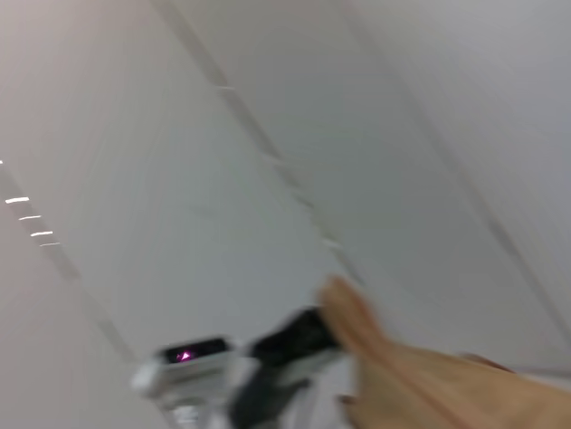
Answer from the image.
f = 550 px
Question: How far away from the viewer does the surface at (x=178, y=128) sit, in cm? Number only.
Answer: 97.0

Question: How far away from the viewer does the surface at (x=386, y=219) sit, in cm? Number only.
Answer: 84.0

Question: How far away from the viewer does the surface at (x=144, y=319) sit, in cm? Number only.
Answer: 88.9

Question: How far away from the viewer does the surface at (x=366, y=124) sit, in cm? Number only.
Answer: 75.9

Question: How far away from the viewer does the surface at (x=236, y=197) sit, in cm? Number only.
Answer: 97.8

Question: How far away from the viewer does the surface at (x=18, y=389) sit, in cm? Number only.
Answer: 81.6

